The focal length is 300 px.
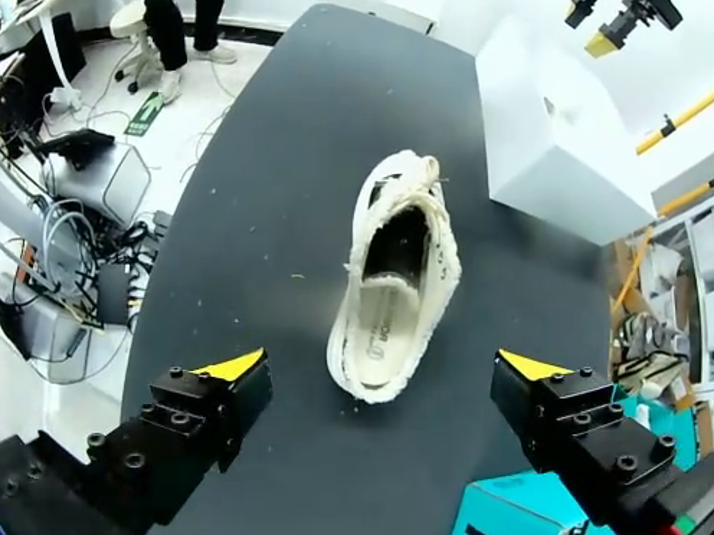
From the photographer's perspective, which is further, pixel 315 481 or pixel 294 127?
pixel 294 127

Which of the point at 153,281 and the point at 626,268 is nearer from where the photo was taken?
the point at 153,281

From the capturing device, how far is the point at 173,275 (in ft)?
0.897

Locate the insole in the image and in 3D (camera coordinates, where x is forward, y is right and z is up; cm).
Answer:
[380, 327], at (29.0, 2.2, -5.8)

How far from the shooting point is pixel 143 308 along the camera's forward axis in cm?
25.6

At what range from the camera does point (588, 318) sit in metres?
0.389

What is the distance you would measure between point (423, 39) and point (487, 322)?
55.9 cm

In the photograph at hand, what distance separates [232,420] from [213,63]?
1791mm

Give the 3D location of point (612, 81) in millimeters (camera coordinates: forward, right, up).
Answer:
(970, 1375, 1010)

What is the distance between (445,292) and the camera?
238mm

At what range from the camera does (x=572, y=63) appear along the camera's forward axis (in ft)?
1.371

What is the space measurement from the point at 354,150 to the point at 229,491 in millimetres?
419

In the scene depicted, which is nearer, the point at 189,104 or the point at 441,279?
the point at 441,279

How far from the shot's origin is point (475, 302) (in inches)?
13.65

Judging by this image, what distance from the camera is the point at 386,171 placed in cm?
30.6

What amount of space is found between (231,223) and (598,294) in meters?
0.573

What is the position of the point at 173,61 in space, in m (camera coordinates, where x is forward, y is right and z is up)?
(1.082, -0.984, 1.030)

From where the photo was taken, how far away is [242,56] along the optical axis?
4.232ft
